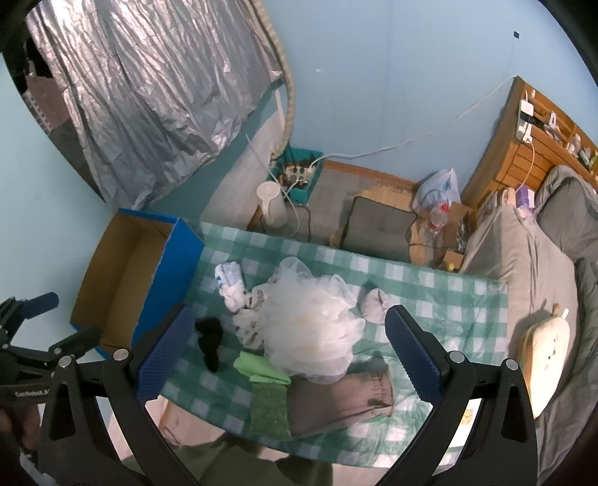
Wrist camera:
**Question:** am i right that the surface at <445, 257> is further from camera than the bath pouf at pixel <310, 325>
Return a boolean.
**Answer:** True

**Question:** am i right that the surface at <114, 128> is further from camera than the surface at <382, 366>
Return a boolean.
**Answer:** True

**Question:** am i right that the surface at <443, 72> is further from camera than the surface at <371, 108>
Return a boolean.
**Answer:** False

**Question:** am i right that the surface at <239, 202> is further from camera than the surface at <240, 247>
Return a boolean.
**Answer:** True

